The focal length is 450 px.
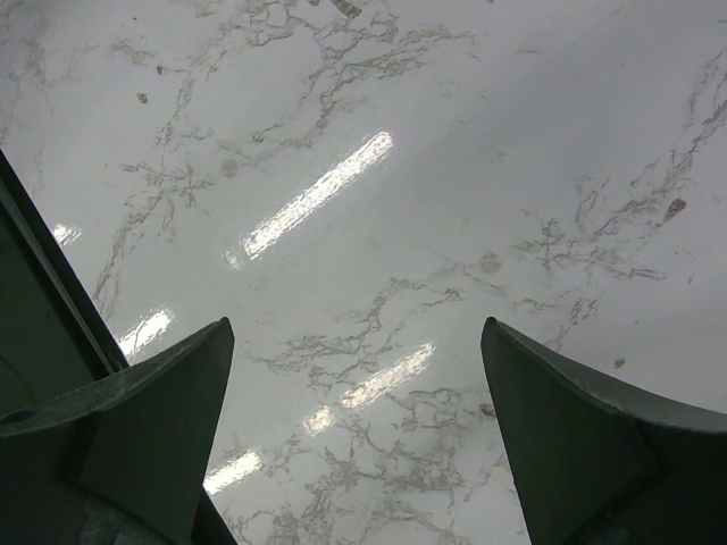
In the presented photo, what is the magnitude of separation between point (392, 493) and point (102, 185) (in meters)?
0.32

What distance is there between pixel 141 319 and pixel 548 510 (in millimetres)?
335

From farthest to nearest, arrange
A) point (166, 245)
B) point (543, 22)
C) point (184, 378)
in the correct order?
1. point (166, 245)
2. point (543, 22)
3. point (184, 378)

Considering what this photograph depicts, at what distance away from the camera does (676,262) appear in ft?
0.83

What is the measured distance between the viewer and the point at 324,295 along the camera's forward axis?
0.31 meters

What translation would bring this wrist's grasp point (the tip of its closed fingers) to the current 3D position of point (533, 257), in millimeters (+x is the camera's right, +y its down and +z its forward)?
(108, -31, 124)

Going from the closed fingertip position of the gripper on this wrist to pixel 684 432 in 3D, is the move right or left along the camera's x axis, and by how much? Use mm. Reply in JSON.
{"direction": "right", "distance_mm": 46}

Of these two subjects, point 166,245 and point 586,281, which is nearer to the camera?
point 586,281

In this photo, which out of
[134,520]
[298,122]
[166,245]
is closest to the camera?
[134,520]

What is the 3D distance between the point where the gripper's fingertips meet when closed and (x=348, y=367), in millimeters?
168

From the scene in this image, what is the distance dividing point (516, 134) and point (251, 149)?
7.04 inches

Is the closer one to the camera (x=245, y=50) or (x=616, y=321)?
(x=616, y=321)

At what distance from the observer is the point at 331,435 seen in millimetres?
318

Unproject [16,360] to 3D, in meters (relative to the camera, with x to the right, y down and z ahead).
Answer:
(-0.304, 0.077, 0.386)

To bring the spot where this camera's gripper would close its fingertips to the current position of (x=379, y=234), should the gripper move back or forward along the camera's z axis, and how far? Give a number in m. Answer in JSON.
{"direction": "forward", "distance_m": 0.148}

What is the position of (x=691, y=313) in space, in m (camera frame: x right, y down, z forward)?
(0.190, 0.023, 0.253)

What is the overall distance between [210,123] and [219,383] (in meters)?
0.24

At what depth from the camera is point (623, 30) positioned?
251mm

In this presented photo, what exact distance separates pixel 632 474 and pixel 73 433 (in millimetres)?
88

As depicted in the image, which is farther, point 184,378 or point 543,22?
point 543,22

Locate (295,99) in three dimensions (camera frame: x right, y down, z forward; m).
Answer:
(-0.045, -0.120, 0.304)

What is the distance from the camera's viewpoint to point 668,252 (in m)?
0.25

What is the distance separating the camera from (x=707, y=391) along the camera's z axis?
0.25m

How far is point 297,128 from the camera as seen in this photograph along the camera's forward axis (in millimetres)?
306

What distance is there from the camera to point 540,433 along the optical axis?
105 mm

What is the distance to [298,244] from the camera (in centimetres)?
31.2

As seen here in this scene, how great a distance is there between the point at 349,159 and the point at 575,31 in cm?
15.4
